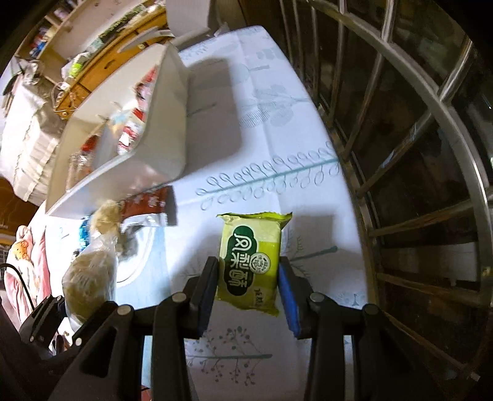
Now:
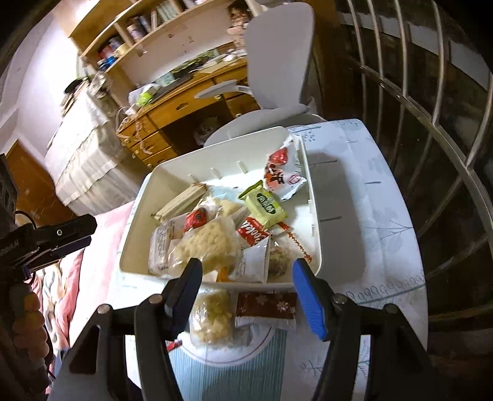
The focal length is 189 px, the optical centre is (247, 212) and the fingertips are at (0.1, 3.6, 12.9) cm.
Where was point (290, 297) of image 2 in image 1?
[161, 192]
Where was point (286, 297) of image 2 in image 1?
[157, 193]
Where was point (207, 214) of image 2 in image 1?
[97, 139]
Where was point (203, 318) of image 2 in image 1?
[97, 232]
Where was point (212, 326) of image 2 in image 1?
[103, 234]
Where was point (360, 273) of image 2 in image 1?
[235, 150]
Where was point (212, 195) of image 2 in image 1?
[111, 124]
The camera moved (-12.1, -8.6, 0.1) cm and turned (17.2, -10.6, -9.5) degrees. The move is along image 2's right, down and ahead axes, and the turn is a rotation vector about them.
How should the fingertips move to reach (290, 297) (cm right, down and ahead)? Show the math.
In image 1: (161, 192)
Lens distortion: too large to triangulate
Depth ≈ 22.9 cm
Right of the camera ≈ 5.7 cm
Down from the camera ≈ 11.2 cm
From the fingertips = (right, down, depth) - fingertips = (5.7, 11.2, 22.9) - (0.1, 3.6, 12.9) = (5.6, 7.6, 10.0) cm
Between the fingers? no
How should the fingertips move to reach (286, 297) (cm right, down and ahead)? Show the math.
In image 1: (157, 193)
Lens distortion: too large to triangulate
Depth ≈ 23.0 cm
Right of the camera ≈ 5.2 cm
Down from the camera ≈ 11.3 cm
From the fingertips = (right, down, depth) - fingertips = (5.2, 11.3, 23.0) - (0.1, 3.6, 12.9) = (5.1, 7.7, 10.1) cm
Between the fingers? no
